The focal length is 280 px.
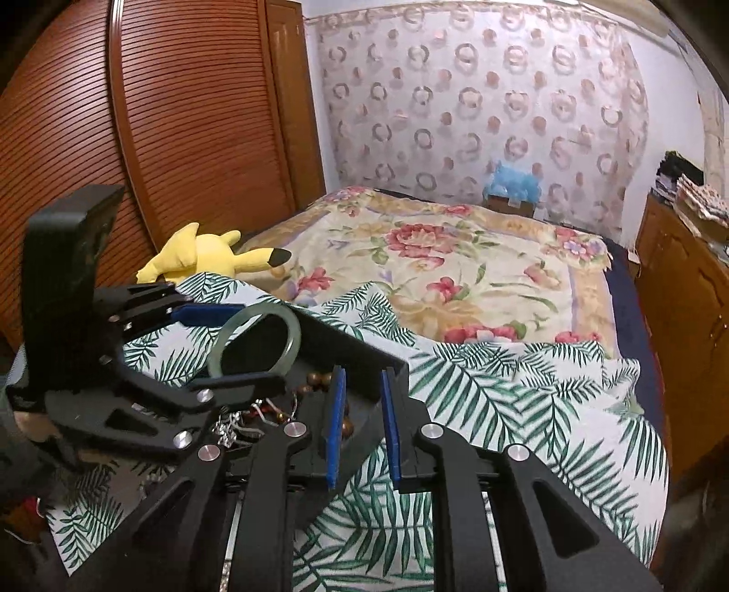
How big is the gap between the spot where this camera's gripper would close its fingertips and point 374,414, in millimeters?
36

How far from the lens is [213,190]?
0.92 meters

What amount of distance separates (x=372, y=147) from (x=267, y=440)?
7.174ft

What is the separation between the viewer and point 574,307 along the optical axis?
652 millimetres

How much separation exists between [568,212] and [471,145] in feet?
2.58

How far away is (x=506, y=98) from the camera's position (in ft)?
3.97

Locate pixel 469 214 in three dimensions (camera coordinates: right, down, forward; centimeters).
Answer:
(46.9, -41.1, 113.2)

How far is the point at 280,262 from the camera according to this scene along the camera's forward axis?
759 mm

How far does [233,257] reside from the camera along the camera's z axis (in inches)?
28.01

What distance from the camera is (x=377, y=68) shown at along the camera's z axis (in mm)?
1429

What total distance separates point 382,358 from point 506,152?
6.154 ft

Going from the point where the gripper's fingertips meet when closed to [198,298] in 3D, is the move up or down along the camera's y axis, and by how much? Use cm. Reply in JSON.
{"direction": "up", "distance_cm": 5.0}

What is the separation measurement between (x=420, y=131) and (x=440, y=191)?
457mm

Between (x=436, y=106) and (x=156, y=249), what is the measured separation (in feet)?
5.86

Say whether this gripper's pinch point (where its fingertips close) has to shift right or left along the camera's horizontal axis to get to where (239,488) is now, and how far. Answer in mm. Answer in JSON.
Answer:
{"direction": "left", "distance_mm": 35}

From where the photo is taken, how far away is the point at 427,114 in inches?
59.96

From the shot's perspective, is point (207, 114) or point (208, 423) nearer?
point (208, 423)

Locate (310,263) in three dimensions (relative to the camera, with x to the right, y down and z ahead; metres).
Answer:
(-0.177, -0.147, 0.924)

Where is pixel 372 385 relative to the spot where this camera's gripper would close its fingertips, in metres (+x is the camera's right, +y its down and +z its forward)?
(0.005, 0.023, 0.076)

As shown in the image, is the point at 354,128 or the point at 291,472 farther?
the point at 354,128

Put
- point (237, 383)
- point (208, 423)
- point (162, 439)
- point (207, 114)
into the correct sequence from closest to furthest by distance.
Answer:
point (162, 439) → point (208, 423) → point (237, 383) → point (207, 114)

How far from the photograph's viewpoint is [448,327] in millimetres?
632

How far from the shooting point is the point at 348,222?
3.837 ft

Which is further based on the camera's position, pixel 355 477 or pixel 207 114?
pixel 207 114

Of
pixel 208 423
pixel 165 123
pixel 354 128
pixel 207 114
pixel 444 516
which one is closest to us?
pixel 444 516

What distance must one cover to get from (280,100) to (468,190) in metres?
1.35

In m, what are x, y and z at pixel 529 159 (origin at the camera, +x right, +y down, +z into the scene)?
(1.063, -0.950, 1.387)
